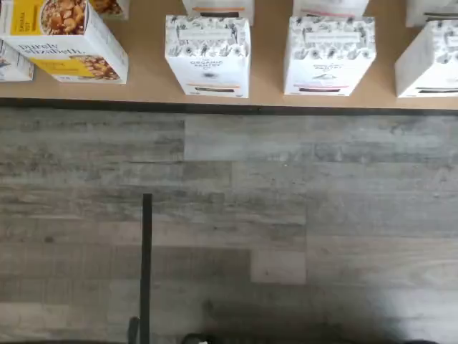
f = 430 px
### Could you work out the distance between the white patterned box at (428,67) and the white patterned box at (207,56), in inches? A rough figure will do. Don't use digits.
Thirteen inches.

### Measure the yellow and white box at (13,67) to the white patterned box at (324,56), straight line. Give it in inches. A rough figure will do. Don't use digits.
Twenty-one inches.

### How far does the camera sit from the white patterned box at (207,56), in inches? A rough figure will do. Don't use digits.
Twenty-five inches.

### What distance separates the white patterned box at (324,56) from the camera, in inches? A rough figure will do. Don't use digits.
Twenty-four inches.

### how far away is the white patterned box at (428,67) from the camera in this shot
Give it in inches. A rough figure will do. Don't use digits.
Twenty-five inches.

